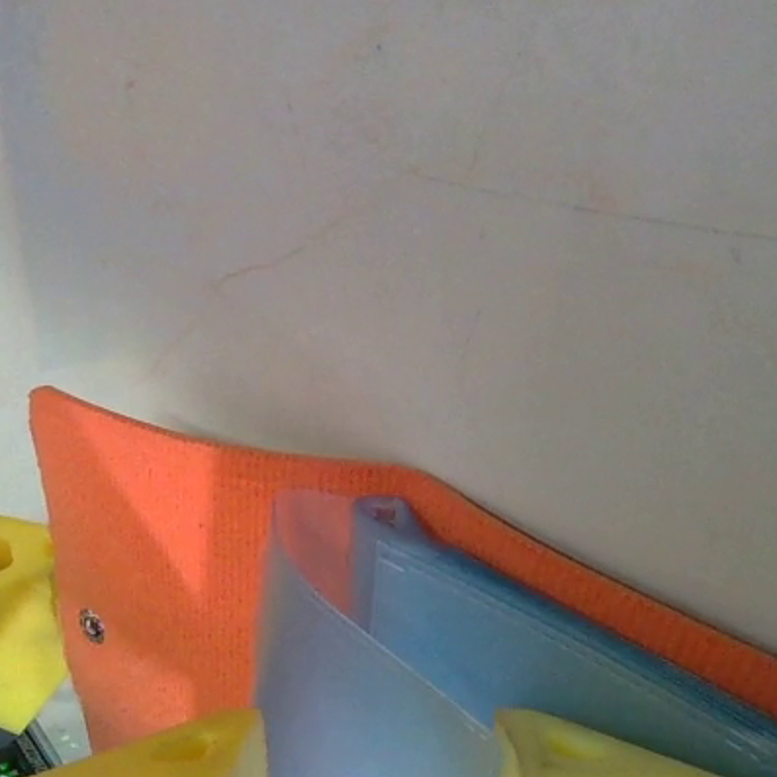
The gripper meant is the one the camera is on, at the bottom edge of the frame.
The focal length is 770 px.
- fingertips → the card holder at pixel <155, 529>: 6.2 centimeters
